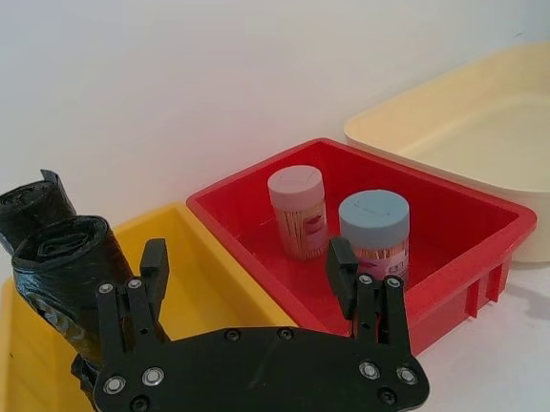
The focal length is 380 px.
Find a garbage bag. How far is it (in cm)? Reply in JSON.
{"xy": [68, 270], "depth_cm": 17.5}
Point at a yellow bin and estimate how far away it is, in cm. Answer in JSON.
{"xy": [211, 270], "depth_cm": 34.8}
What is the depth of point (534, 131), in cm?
51.7
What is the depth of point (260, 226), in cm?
44.8
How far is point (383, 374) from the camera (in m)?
0.11
